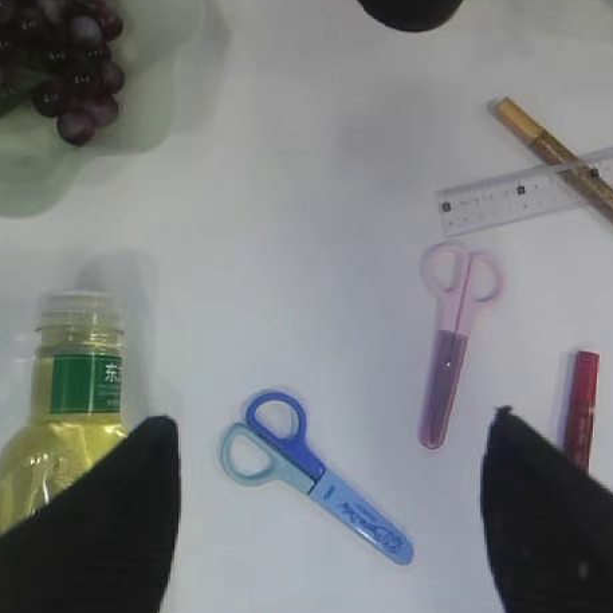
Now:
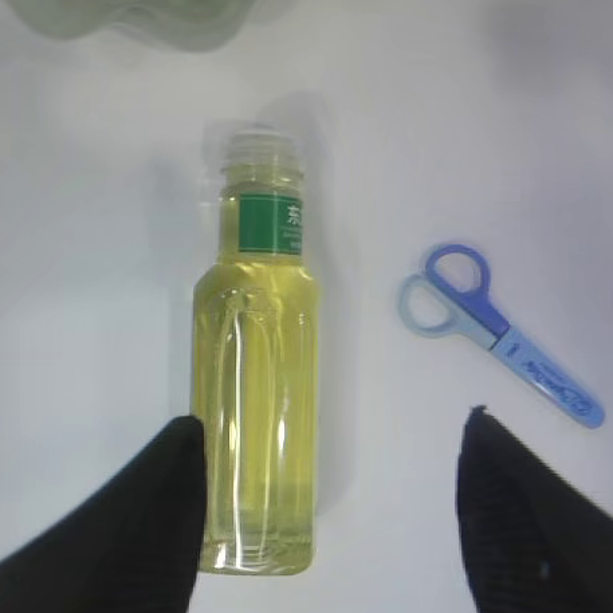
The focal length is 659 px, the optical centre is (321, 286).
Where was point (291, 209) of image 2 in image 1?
[109, 367]
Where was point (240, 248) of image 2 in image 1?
[52, 410]
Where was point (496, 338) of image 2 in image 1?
[314, 482]
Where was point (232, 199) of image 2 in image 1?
[46, 359]
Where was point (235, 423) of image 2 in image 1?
hidden
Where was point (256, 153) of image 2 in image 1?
[73, 314]
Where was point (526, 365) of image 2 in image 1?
[342, 507]
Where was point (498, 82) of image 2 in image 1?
[307, 244]
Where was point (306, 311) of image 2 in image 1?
hidden
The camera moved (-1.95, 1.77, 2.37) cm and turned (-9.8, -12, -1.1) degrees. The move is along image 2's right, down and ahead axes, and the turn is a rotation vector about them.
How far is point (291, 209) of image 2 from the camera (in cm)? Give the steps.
Same point in image 1: (109, 367)
Lens distortion: small
Without the rotation = (109, 367) rotated by (9.8, 12, 1.1) degrees = (254, 250)
Disparity in y = 250 - 209 = 41 px
Pixels from centre = 250 - 286 = -36 px
Depth = (focal length * move down - pixels from centre * move ahead) / disparity = (659 * 1.77 - (-36) * 2.37) / 41 = (1166.43 - (-85.32)) / 41 = 1251.75 / 41 = 30.5 cm
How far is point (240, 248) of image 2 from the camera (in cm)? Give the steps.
Same point in image 1: (52, 410)
Lens distortion: small
Without the rotation = (52, 410) rotated by (9.8, 12, 1.1) degrees = (204, 288)
Disparity in y = 288 - 248 = 40 px
Pixels from centre = 288 - 286 = 2 px
Depth = (focal length * move down - pixels from centre * move ahead) / disparity = (659 * 1.77 - 2 * 2.37) / 40 = (1166.43 - 4.74) / 40 = 1161.69 / 40 = 29.0 cm
